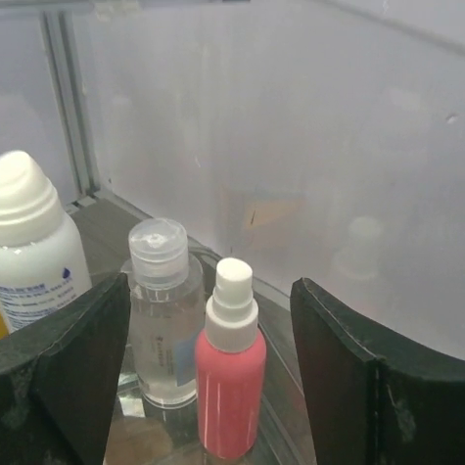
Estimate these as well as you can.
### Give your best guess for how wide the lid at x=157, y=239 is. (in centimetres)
I'd estimate 2.5 centimetres.

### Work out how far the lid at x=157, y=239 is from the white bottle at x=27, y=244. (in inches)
About 2.1 inches.

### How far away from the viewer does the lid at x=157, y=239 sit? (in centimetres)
Depth: 19.2 centimetres.

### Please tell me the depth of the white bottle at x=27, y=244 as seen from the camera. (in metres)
Approximately 0.169 metres.

